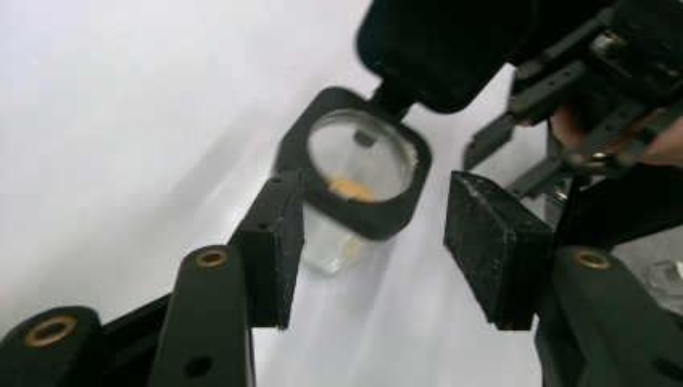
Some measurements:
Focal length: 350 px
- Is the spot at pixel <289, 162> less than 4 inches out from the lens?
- No.
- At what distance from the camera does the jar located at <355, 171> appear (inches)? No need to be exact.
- 7 inches.
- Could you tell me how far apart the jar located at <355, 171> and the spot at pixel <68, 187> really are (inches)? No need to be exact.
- 7 inches.
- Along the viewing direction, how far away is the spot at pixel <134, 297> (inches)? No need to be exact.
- 7 inches.
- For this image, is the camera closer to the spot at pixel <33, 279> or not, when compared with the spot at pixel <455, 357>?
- Yes.
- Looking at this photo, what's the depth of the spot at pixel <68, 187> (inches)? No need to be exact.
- 8 inches.
